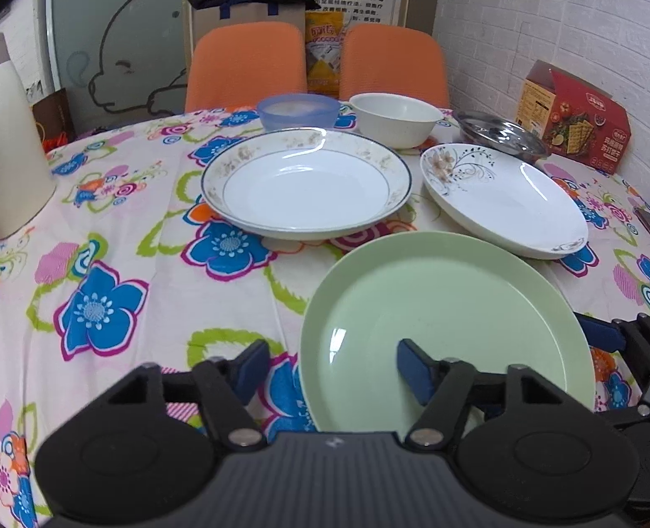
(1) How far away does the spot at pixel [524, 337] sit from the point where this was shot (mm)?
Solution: 167 mm.
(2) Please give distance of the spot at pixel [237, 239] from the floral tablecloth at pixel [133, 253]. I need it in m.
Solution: 0.089 m.
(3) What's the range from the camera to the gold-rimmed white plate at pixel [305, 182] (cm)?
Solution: 28.3 cm.
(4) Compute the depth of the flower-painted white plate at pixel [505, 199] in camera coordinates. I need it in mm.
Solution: 282 mm.
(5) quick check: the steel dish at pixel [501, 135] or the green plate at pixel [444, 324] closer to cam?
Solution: The green plate.
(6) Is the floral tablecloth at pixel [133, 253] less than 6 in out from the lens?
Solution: No.
